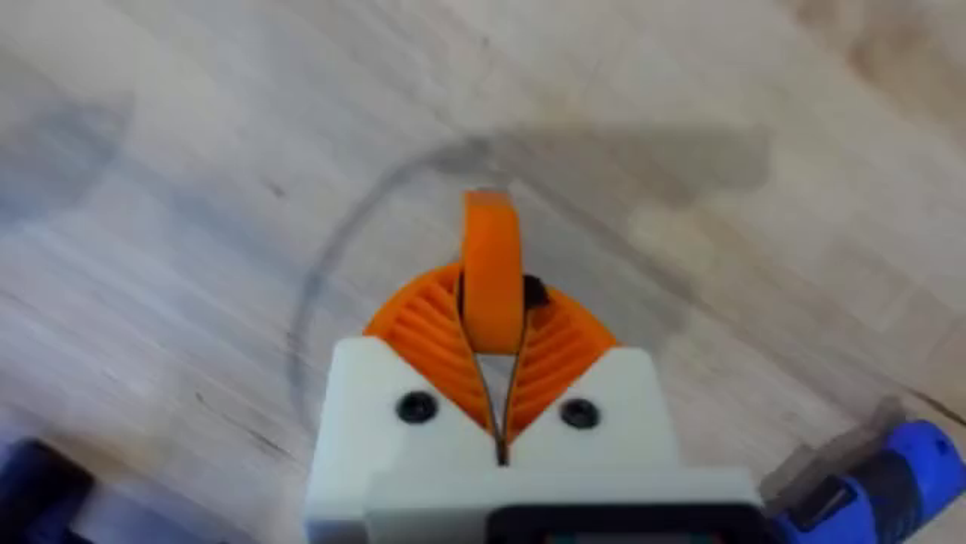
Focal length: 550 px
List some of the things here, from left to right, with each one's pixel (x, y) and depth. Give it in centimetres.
1. black plastic object: [415, 407], 10.9 cm
2. blue power tool: [918, 472], 28.5 cm

